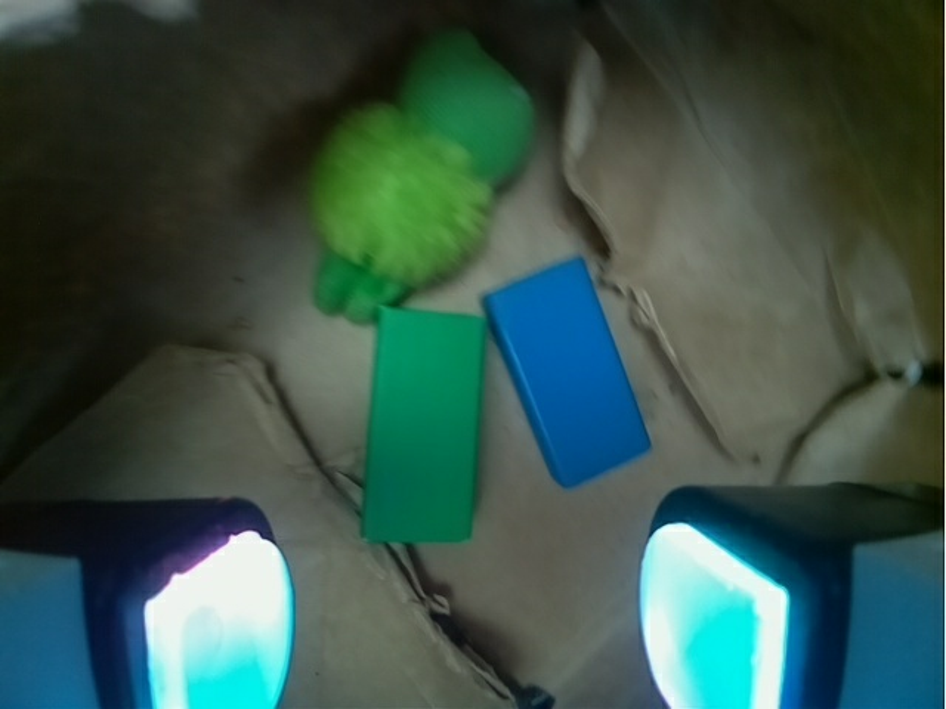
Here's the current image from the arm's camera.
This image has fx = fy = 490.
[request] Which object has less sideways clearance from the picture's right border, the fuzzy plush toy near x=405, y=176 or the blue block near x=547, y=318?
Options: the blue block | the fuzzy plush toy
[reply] the blue block
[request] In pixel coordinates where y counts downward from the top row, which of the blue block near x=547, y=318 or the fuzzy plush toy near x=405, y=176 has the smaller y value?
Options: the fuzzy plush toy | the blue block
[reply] the fuzzy plush toy
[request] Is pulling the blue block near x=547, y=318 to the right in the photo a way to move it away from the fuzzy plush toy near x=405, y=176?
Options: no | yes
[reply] yes
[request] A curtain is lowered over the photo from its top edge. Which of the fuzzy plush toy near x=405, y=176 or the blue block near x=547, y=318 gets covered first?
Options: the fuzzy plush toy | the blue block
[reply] the fuzzy plush toy
